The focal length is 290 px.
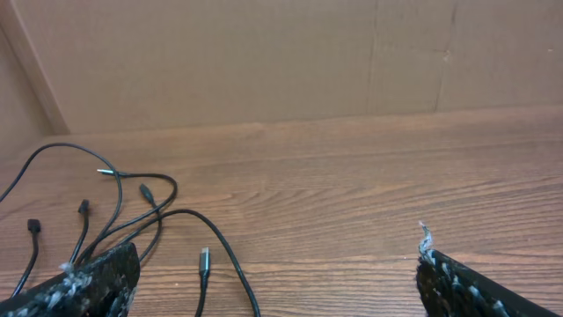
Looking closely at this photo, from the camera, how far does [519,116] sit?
1.811 ft

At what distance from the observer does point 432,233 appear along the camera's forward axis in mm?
316

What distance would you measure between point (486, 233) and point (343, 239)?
0.156 meters

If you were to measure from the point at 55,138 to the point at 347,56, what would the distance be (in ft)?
2.152

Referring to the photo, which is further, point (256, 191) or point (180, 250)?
point (256, 191)

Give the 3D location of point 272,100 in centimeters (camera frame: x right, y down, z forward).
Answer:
(-2.1, -12.3, 60.2)

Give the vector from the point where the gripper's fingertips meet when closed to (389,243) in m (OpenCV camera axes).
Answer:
(0.117, 0.057, 0.214)

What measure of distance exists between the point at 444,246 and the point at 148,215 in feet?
1.170

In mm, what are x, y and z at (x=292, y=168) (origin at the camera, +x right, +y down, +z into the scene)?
(16, 14, 455)

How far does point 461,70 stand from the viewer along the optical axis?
567 mm

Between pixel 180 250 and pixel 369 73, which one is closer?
pixel 180 250

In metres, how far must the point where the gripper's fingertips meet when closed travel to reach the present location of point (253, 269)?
0.216

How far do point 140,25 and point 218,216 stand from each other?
0.409 meters

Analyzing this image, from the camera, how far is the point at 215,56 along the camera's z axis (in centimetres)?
56.1

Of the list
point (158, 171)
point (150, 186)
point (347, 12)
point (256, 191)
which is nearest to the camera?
point (256, 191)

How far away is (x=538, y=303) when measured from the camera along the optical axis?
24.2 centimetres

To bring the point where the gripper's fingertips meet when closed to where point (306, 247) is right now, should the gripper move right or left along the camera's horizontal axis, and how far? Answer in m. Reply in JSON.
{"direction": "right", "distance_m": 0.028}

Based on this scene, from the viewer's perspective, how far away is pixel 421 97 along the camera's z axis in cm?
59.4

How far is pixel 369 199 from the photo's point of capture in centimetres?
37.4

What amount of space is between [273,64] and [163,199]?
1.079 ft

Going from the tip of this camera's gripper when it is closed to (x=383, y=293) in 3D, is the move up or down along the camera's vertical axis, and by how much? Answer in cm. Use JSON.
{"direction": "down", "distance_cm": 8.9}

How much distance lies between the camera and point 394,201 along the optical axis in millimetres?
369

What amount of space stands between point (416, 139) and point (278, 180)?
0.264 metres

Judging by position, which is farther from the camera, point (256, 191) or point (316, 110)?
point (316, 110)

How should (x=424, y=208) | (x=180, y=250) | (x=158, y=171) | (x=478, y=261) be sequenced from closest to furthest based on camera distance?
(x=478, y=261) < (x=180, y=250) < (x=424, y=208) < (x=158, y=171)

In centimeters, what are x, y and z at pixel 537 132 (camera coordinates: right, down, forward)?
(44.5, -4.7, 49.2)

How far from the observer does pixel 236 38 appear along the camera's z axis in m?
0.543
